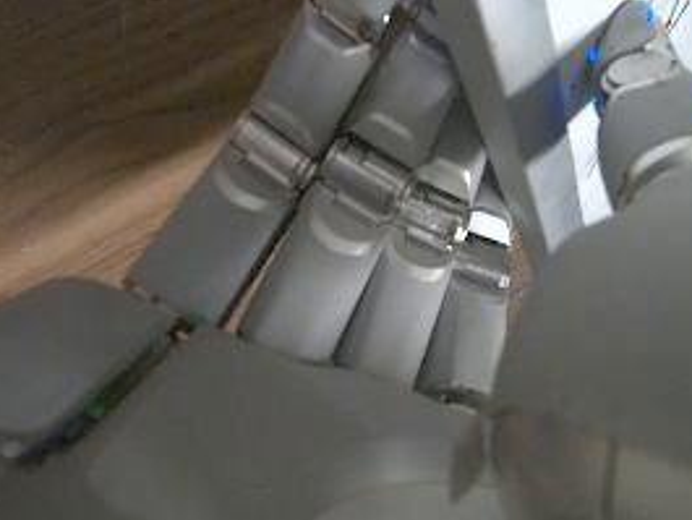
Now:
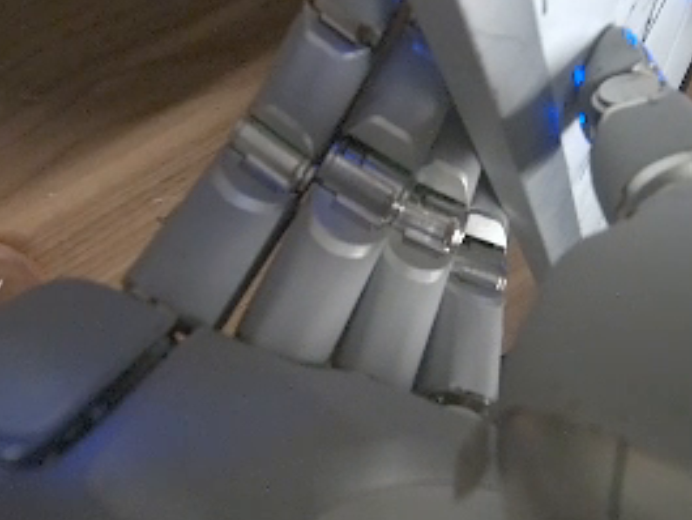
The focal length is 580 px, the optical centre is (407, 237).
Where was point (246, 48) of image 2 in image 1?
[240, 100]
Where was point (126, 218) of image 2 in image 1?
[108, 273]
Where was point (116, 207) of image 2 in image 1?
[97, 262]
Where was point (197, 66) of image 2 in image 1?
[187, 118]
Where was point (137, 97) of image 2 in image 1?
[123, 149]
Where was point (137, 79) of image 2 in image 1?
[123, 130]
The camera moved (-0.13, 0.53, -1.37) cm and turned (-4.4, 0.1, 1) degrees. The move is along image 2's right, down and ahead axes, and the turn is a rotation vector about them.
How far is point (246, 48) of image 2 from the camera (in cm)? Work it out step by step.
In image 1: (240, 100)
Lens distortion: small, but non-square pixels can throw off triangulation
Depth by eye ~ 23.9 cm
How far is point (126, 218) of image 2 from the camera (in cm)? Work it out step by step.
In image 1: (108, 273)
Lens distortion: small
Corrected for the turn = (108, 273) rotated by (4.4, -0.1, -1) degrees = (108, 234)
Parallax in x = 108 - 126 = -18 px
Pixels from centre = 108 - 407 = -299 px
Depth = (focal length * move right - pixels from centre * move ahead) / parallax = (580 * (-0.13) - (-299) * (-1.37)) / (-18) = (-75.4 - 409.63) / (-18) = -485.03 / (-18) = 26.9 cm
